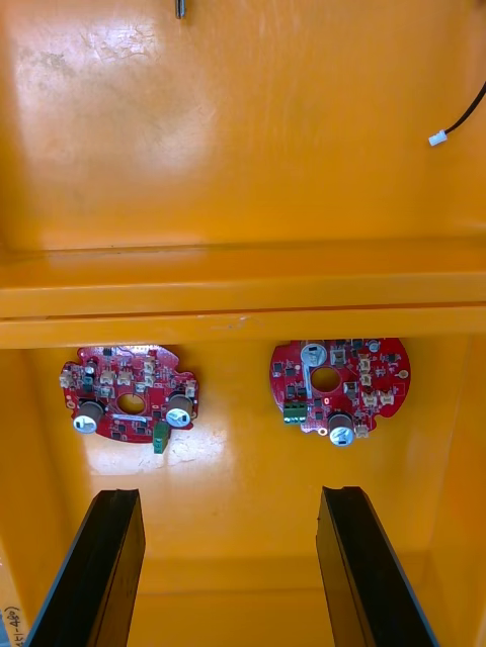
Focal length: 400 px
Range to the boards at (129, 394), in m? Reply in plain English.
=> The boards at (129, 394) has a depth from the camera of 0.275 metres.
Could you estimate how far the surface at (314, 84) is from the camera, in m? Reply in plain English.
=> The surface at (314, 84) sits 0.213 metres from the camera.
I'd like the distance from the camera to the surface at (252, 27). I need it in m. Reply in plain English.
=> The surface at (252, 27) is at a depth of 0.204 metres.
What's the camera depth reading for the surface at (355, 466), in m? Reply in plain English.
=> The surface at (355, 466) has a depth from the camera of 0.301 metres.
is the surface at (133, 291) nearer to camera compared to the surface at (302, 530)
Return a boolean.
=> true
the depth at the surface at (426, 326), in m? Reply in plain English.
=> The surface at (426, 326) lies at roughly 0.193 metres from the camera.
